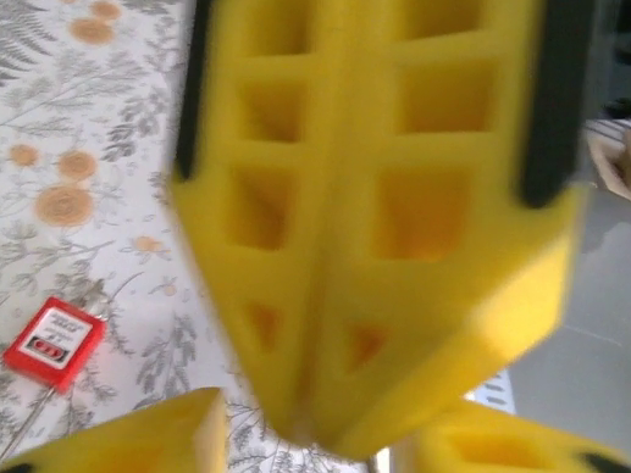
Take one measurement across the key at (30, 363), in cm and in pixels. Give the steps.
Real size ≈ 4.0 cm
Edge pixels: (10, 347), (64, 391)
Apparent size = √((64 − 10)² + (391 − 347)²) = 70 px
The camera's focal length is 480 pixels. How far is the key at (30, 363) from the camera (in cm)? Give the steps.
Depth = focal length × real size ÷ apparent size = 480 × 4.0 ÷ 70 = 27.4 cm
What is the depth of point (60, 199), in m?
0.356
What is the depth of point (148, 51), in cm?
48.2
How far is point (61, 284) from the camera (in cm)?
32.0
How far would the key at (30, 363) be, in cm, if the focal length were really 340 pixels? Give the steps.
Depth = focal length × real size ÷ apparent size = 340 × 4.0 ÷ 70 = 19.4 cm
